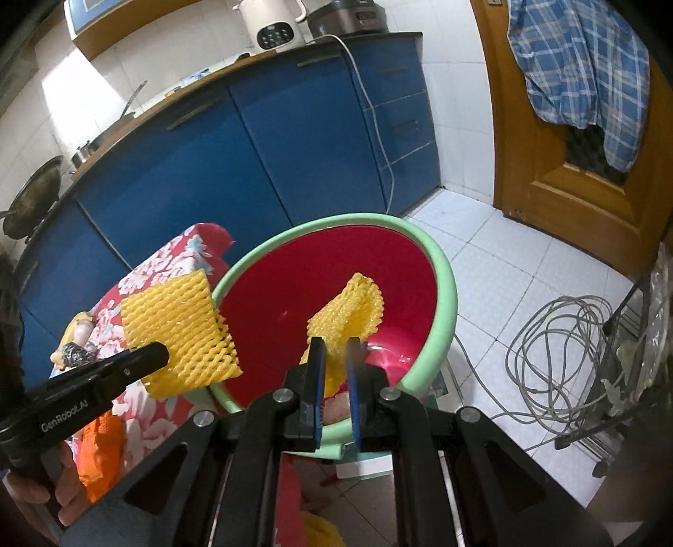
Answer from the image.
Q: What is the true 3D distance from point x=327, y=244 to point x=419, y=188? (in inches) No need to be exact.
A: 35 in
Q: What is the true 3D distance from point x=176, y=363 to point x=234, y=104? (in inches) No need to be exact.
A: 24 in
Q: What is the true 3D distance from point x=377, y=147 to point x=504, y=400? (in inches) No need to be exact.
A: 35 in
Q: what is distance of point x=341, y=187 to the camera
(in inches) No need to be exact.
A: 32 in
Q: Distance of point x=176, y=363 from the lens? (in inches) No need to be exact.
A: 6 in
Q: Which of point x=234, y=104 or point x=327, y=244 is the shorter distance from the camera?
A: point x=327, y=244
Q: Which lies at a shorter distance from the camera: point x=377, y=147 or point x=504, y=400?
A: point x=504, y=400
